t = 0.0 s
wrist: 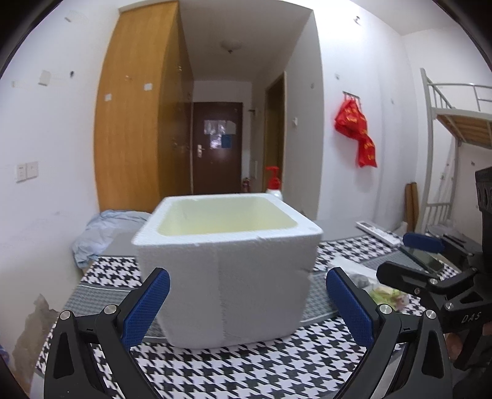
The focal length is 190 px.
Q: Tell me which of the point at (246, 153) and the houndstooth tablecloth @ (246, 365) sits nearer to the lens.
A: The houndstooth tablecloth @ (246, 365).
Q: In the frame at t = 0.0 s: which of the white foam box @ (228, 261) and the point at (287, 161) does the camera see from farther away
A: The point at (287, 161).
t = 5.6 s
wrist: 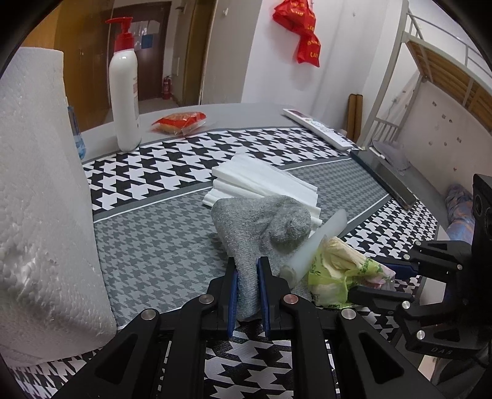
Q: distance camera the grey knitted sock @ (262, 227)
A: Approximately 128 millimeters.
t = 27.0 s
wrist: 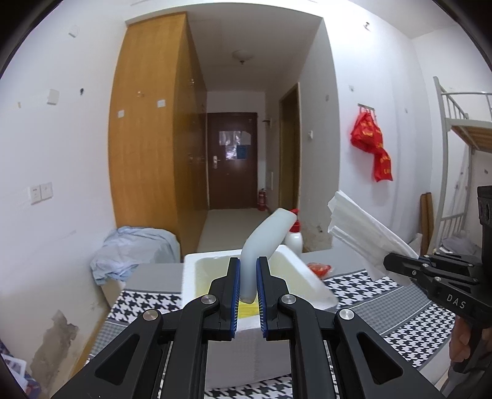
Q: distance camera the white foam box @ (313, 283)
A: Approximately 226 millimeters.
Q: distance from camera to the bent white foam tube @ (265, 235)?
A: Approximately 137 millimeters.
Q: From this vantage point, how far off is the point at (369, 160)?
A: Approximately 1338 millimeters.
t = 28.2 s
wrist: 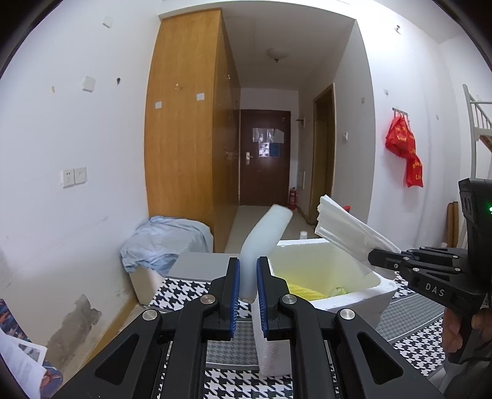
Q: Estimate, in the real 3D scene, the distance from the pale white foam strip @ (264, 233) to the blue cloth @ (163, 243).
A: Approximately 1183 millimeters.
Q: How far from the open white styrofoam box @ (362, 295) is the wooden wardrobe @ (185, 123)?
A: Approximately 1483 millimeters.
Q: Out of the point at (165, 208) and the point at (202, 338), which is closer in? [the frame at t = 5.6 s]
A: The point at (202, 338).
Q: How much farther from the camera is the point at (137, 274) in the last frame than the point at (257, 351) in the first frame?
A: 863 millimeters.
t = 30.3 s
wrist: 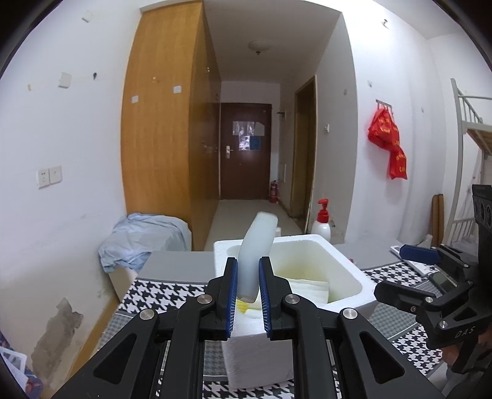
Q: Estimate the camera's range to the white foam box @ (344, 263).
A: Approximately 225 millimeters.
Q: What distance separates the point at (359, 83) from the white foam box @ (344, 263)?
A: Approximately 1564 millimeters.
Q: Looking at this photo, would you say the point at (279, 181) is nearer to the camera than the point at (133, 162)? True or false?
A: False.
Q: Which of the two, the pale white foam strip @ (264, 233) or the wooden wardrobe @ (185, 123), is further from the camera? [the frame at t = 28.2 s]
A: The wooden wardrobe.
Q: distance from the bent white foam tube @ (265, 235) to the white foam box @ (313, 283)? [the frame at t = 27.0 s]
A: Approximately 138 millimeters.
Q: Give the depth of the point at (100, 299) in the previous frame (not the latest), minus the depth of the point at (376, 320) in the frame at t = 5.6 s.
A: 681 millimeters.
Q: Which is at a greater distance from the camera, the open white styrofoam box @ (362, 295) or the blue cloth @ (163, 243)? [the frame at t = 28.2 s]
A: The blue cloth.
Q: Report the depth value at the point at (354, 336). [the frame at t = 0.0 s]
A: Approximately 65 millimeters.
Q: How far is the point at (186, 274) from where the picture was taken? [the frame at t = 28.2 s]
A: Approximately 480 millimeters.
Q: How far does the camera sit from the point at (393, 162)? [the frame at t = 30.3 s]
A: Approximately 1215 millimeters.
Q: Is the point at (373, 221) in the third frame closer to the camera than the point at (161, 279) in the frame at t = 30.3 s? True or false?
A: True.
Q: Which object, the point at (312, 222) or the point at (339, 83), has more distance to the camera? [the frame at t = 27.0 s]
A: The point at (312, 222).
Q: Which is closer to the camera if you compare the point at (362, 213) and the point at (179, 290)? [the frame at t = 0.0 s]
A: The point at (179, 290).
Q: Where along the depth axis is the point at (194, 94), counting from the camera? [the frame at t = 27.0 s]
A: Approximately 1921 millimeters.
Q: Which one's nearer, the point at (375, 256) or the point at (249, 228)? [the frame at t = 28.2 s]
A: The point at (375, 256).
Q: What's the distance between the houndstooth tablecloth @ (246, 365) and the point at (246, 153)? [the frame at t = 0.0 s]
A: Approximately 3926 millimeters.
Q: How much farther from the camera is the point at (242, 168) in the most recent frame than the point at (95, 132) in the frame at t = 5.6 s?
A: 3561 millimeters.
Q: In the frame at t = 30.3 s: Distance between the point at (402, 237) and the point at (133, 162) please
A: Approximately 2650 millimeters.
